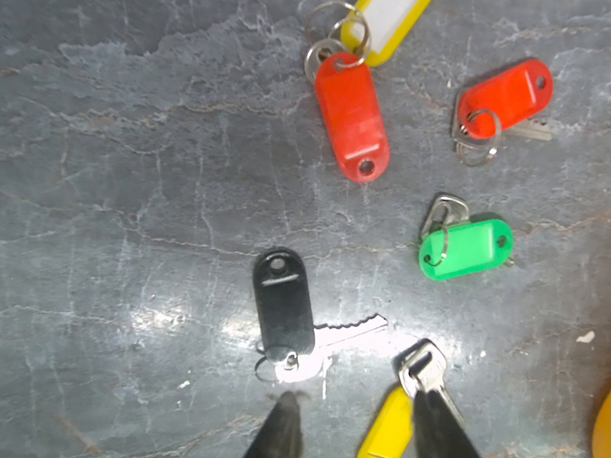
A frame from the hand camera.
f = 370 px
Straight-line distance, the surface at <394, 148> to the surface at <445, 213> (cm)? Answer: 3.8
Straight-line distance, the surface at <604, 19> to the surface at <437, 54> (cm)? Answer: 8.7
Straight-line distance, the surface at <500, 445> to the surface at <417, 363> (cm)? Answer: 7.5
Need depth of the surface at <394, 148> from the camera. Measure in cm. Answer: 15.2
The surface at <500, 445> and the surface at <604, 19>: which one is nearer to the camera? Answer: surface at <604, 19>
camera to the surface at <420, 206> distance pls
Measure in cm. Answer: 16.0
